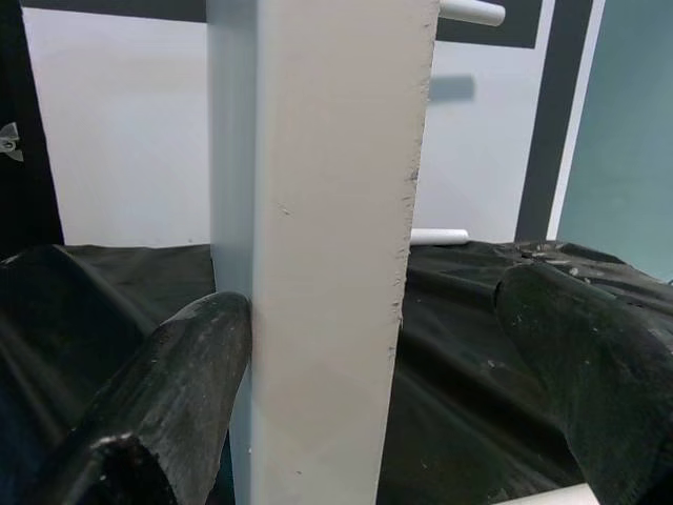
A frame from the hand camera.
<question>Which has the larger depth value, the point at (33, 401) or the point at (205, 432)? Use a full sentence.</question>
<answer>For the point at (33, 401) versus the point at (205, 432), the deeper object is the point at (33, 401).</answer>
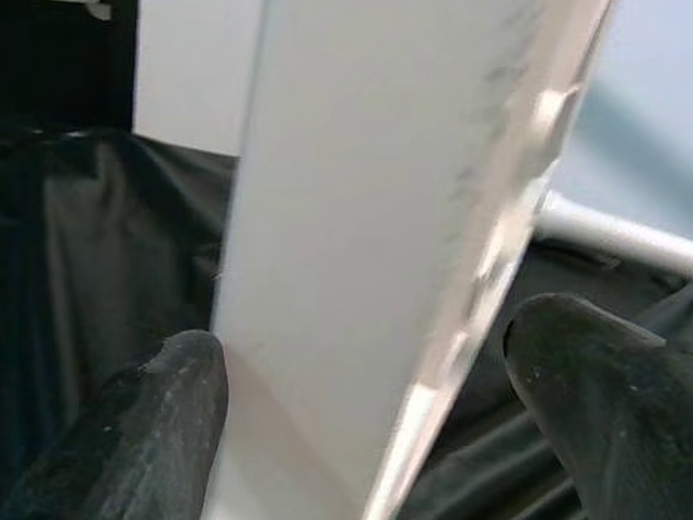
<question>Which has the larger depth value, the point at (193, 495) or the point at (64, 492)? Use a full sentence.</question>
<answer>For the point at (193, 495) versus the point at (64, 492), the deeper object is the point at (193, 495).</answer>
